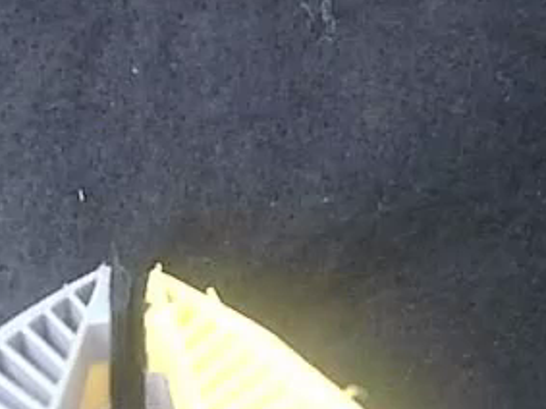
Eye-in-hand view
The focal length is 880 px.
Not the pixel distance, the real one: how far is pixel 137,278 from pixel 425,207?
4.5 cm

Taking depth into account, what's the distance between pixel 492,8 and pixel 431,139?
2.2 cm

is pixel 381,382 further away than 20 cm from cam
nope

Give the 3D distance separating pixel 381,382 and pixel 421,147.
3.6 cm

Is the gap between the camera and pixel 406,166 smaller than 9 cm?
nope

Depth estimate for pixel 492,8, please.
13.5 cm

